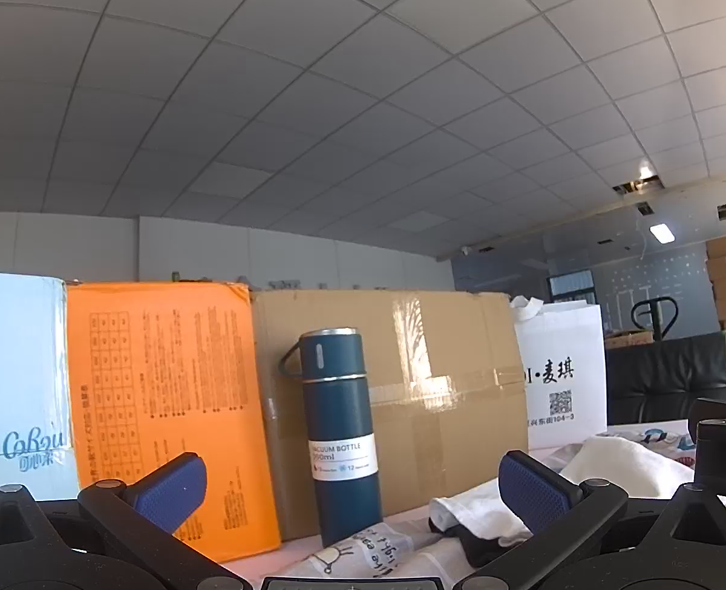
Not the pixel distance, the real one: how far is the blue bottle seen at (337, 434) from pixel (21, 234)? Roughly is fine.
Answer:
398 cm
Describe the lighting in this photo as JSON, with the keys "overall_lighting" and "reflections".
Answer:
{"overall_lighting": "indoor and somewhat dim, with a grey ceiling and a bright ceiling light on the right", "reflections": "bright glare on the shiny tape of the brown box"}
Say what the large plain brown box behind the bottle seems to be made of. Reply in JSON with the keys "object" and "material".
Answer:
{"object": "large brown box", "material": "cardboard"}
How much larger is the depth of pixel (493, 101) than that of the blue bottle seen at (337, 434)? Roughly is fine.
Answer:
238 cm
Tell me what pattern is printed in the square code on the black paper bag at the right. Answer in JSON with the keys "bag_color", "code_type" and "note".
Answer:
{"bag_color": "white", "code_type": "QR code", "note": "The bag is white, not black; its printing is black."}
